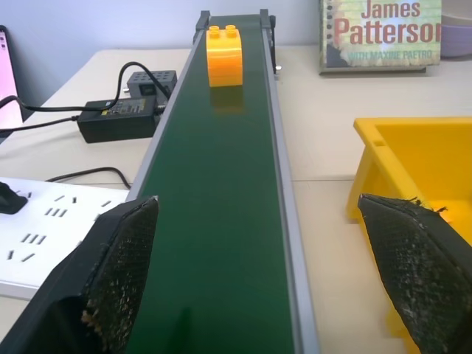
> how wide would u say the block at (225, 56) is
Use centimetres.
around 3.2 centimetres
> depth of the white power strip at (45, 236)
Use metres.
around 0.207 metres
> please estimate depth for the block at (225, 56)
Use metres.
around 0.263 metres
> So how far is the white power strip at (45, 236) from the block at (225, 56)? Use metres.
around 0.207 metres
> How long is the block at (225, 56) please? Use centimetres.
around 5.5 centimetres
